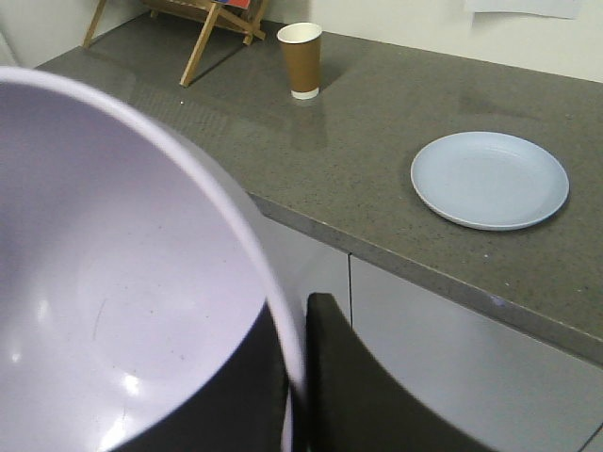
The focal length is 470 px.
**Question:** Camera distance of the surface at (34, 361)? Give it in centimetres.
**Answer:** 16.4

**Question:** need distance the surface at (282, 144) to the surface at (34, 361)
Give it in centimetres.
**Answer:** 75.7

**Question:** hey which is further back, the surface at (282, 144) or the surface at (217, 83)
**Answer:** surface at (217, 83)

**Question:** Length of the straight line joining the surface at (358, 291) and the surface at (412, 41)? Give it in centimetres.
**Answer:** 65.3

**Question:** Camera distance of the surface at (412, 41)? Give it in centimetres.
**Answer:** 112.1

**Question:** ok so the surface at (211, 169) and the surface at (556, 198), which one is further away from the camera in this shot
**Answer:** surface at (556, 198)

